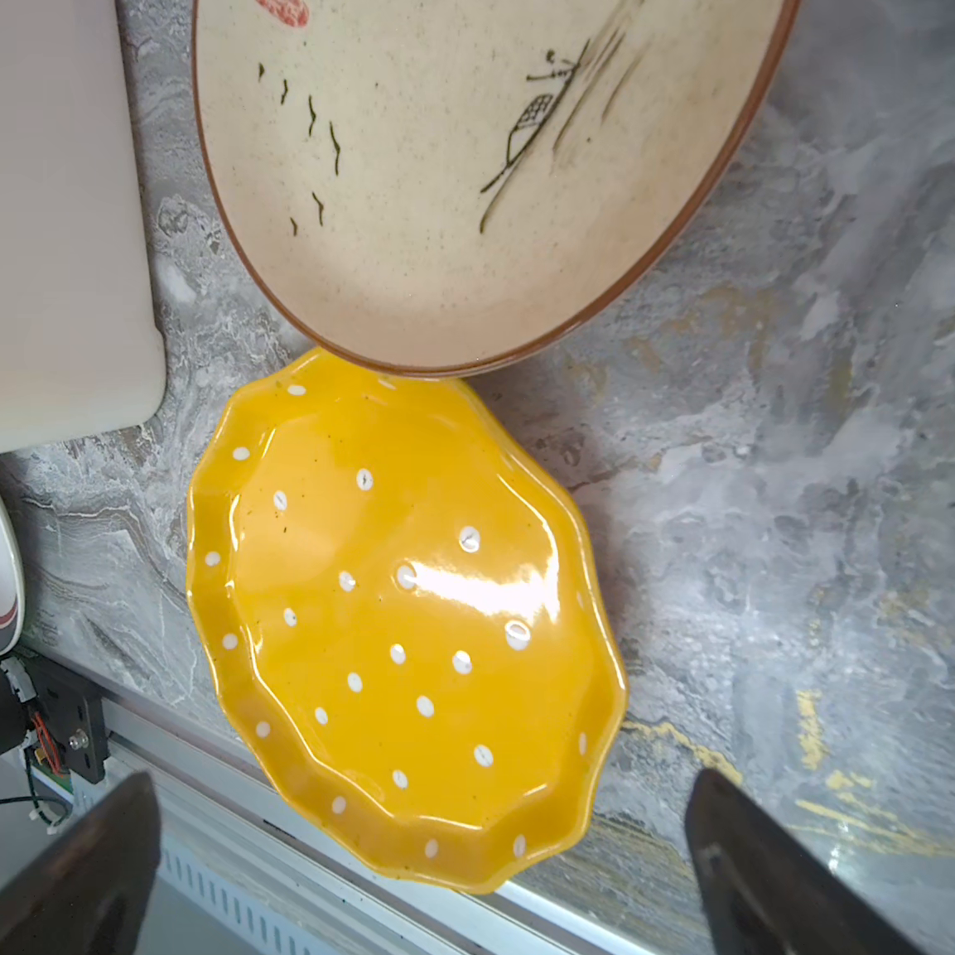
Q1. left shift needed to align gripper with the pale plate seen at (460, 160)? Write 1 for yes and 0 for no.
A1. 0

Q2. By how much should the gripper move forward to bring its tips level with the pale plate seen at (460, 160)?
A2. 14 cm

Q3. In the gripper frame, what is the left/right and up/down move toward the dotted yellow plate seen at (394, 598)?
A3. left by 1 cm and down by 5 cm

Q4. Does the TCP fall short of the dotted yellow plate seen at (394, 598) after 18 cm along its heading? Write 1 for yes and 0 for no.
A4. 0

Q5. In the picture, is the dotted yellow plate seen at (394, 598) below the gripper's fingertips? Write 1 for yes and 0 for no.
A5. 0

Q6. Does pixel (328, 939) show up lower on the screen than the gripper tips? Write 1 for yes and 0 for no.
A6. 1

